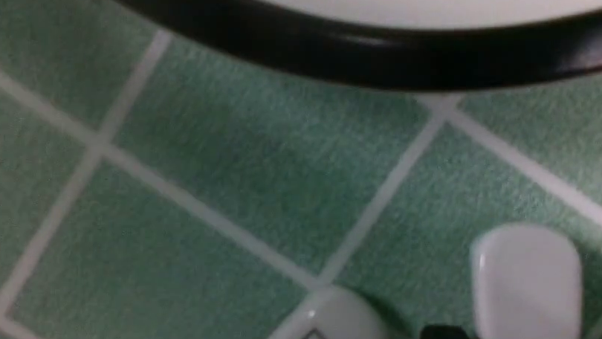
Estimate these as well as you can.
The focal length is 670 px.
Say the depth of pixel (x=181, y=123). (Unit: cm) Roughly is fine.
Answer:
13
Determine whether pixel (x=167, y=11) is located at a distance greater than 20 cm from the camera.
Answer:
No
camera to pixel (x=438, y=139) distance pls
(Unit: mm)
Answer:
124
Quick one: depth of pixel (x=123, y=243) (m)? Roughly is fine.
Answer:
0.13
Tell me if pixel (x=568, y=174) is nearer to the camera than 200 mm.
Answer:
Yes
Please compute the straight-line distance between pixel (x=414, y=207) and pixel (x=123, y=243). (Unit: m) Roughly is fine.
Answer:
0.06
